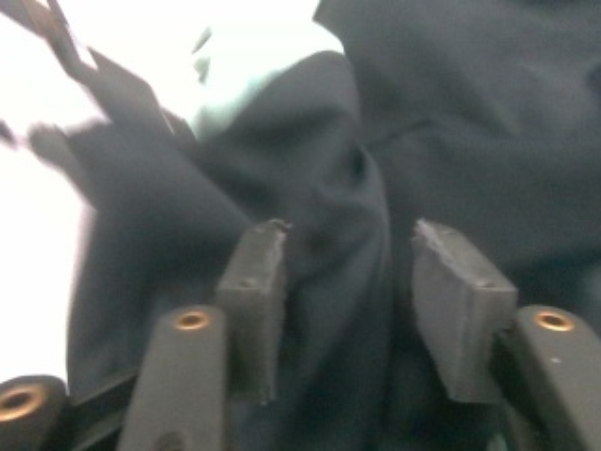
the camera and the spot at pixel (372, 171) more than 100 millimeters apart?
Yes.
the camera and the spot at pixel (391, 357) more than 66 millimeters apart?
Yes.
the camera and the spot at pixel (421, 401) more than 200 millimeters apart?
No.
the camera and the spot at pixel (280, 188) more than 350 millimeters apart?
No.
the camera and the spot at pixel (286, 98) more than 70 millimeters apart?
Yes.
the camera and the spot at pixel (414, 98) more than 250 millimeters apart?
No.
